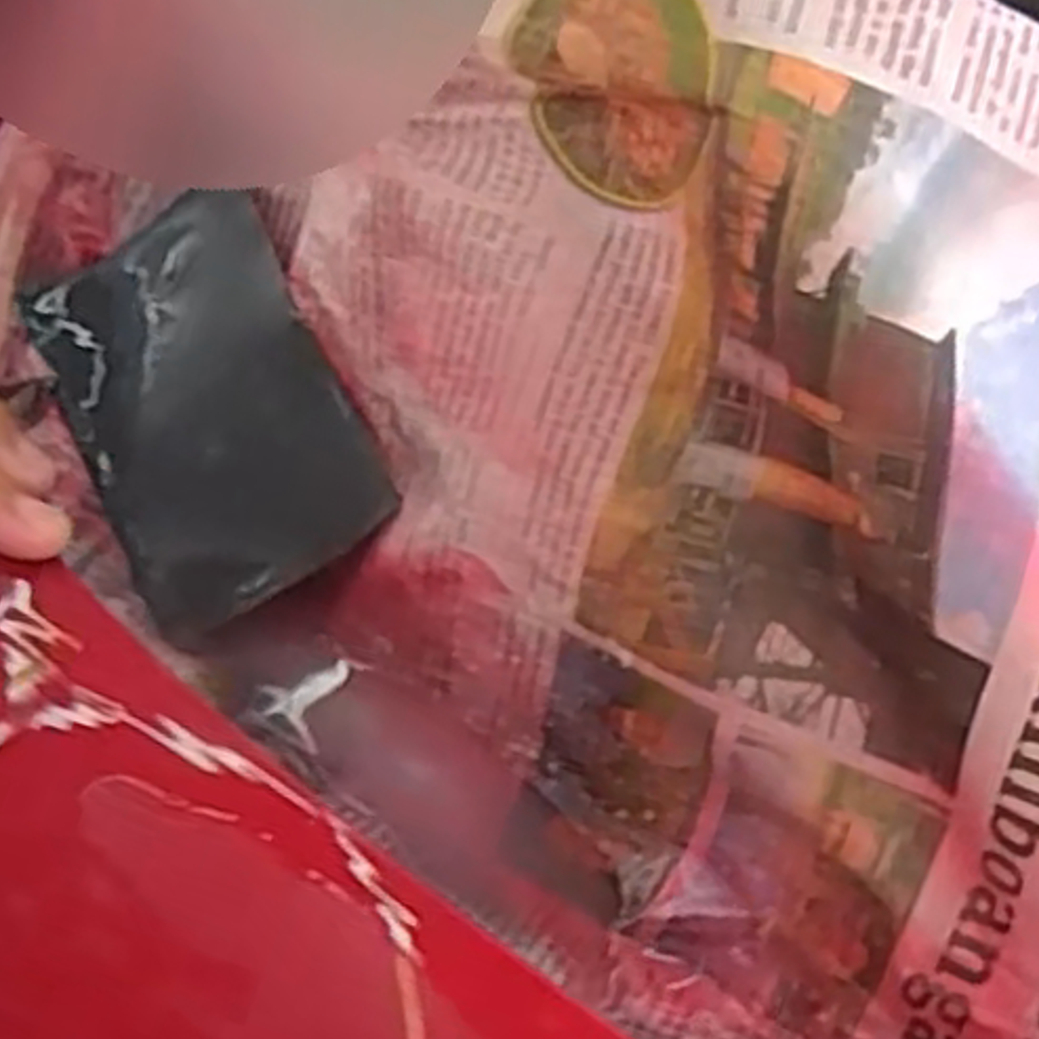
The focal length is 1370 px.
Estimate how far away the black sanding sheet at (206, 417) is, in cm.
36.1
